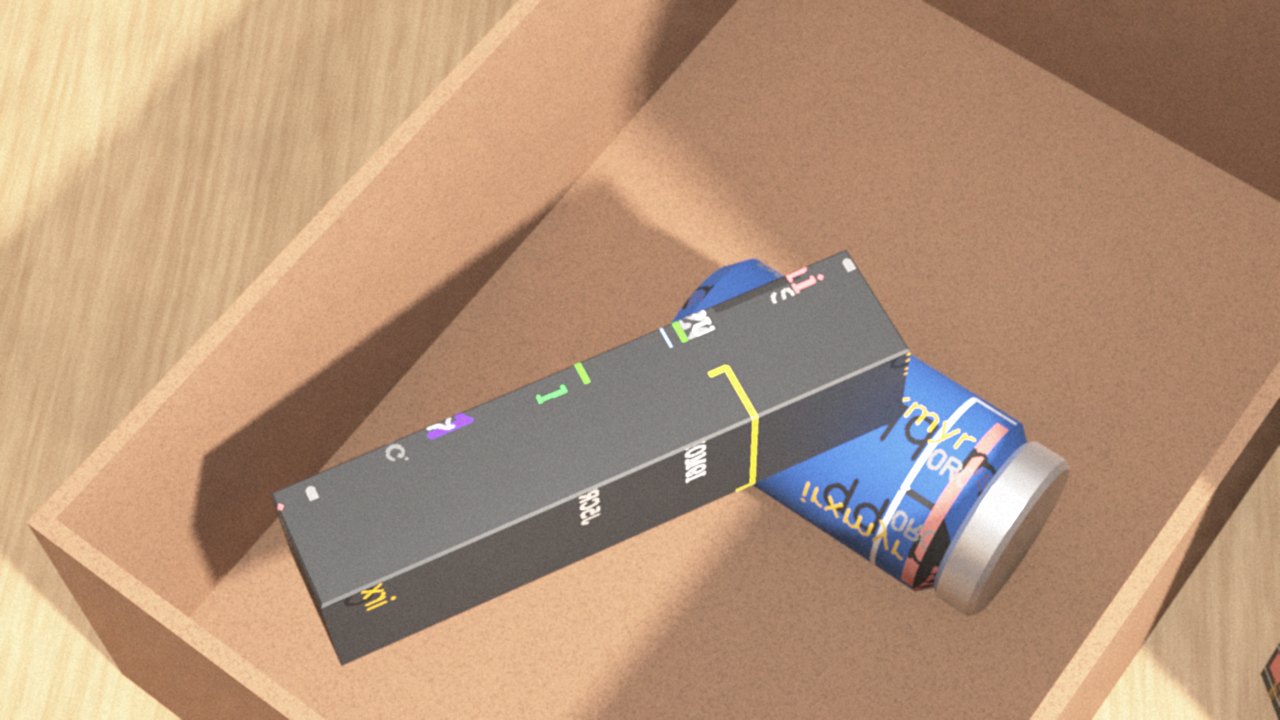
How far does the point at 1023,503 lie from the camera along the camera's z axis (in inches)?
27.45

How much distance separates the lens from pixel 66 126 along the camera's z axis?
84.7 centimetres

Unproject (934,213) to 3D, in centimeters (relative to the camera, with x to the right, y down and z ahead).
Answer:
(10.5, -5.2, 81.7)

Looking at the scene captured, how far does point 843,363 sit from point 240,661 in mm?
192

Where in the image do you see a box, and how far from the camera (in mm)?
(592, 455), 656 mm

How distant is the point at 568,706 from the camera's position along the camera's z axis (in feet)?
2.407

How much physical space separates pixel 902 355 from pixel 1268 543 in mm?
168

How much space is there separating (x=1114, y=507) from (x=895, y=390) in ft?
0.378

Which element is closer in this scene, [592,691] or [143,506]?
[143,506]

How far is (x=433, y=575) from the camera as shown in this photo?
0.650m

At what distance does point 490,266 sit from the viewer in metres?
0.803

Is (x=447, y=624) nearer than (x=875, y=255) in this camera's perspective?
Yes

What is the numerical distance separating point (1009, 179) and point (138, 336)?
313mm

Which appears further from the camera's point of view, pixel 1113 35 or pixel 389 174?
pixel 1113 35

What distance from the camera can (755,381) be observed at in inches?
26.28

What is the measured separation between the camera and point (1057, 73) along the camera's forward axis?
2.763ft

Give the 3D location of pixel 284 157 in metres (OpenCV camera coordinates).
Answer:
(-0.129, -0.074, 0.838)

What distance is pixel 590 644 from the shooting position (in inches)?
29.27
